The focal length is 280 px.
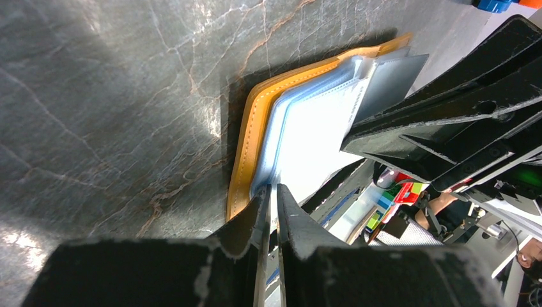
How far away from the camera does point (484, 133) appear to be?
0.170m

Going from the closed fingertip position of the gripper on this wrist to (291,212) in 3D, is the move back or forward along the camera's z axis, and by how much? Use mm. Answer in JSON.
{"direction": "back", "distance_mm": 50}

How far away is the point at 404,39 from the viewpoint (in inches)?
7.71

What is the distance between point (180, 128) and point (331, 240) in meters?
0.057

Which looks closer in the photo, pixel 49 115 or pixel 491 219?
pixel 49 115

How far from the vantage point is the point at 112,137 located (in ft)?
0.234

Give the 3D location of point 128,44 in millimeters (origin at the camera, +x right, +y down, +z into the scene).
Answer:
(-33, -25, 62)

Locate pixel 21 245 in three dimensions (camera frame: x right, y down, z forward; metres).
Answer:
(-0.063, 0.023, 0.068)

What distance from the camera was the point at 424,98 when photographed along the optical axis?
0.553 feet

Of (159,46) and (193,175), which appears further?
(193,175)

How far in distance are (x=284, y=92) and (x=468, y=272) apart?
0.087 m

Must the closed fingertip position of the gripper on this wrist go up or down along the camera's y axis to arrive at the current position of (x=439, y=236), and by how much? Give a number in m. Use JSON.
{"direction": "down", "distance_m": 0.424}

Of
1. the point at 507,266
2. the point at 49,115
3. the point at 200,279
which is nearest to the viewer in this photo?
the point at 200,279

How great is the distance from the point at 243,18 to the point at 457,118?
0.135m

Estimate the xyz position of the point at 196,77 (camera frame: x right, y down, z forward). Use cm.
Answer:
(-2.3, -2.3, 8.1)

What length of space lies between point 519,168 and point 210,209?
0.938 ft

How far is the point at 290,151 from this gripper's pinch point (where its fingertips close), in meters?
0.028

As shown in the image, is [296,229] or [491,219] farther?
[491,219]

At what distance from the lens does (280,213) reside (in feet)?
0.335

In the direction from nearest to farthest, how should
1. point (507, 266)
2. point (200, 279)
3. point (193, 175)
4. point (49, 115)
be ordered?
point (200, 279) → point (49, 115) → point (193, 175) → point (507, 266)

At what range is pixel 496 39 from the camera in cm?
16.2

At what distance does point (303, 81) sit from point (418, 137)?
0.327ft

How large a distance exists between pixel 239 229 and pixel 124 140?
0.041 metres

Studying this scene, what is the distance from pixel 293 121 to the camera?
118mm

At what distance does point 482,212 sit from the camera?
928 millimetres

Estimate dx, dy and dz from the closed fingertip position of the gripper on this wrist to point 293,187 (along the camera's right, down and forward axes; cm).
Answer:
(1.2, 0.1, 1.3)

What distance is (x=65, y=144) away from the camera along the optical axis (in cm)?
6.3
